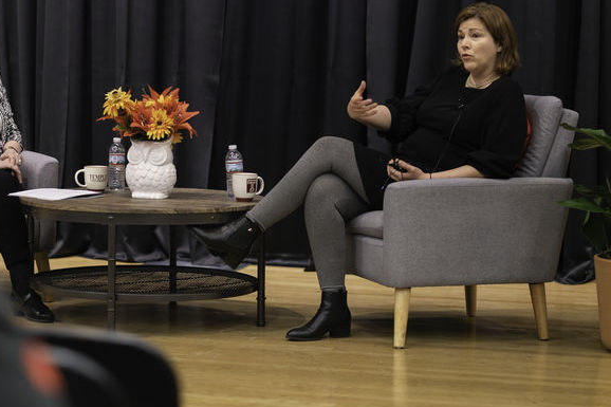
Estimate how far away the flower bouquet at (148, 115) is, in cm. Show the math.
Edges: (102, 103), (199, 114)
Real size: about 33.7 cm
Size in pixels = sqrt((199 - 102)^2 + (114 - 103)^2) = 98 px
Focal length: about 2020 px
Depth = focal length * real size / size in pixels = 2020 * 33.7 / 98 = 694.6 cm
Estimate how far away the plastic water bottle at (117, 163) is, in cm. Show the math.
Edges: (117, 136), (116, 191)
Real size: about 21.6 cm
Size in pixels = sqrt((117 - 116)^2 + (191 - 136)^2) = 55 px
Depth = focal length * real size / size in pixels = 2020 * 21.6 / 55 = 793.3 cm
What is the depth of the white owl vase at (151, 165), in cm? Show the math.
Edges: (151, 140), (151, 199)
Real size: about 20.6 cm
Size in pixels = 199 - 140 = 59 px
Depth = focal length * real size / size in pixels = 2020 * 20.6 / 59 = 705.3 cm
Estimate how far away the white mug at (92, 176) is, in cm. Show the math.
Edges: (73, 178), (107, 178)
Real size: about 12.7 cm
Size in pixels = 107 - 73 = 34 px
Depth = focal length * real size / size in pixels = 2020 * 12.7 / 34 = 754.5 cm
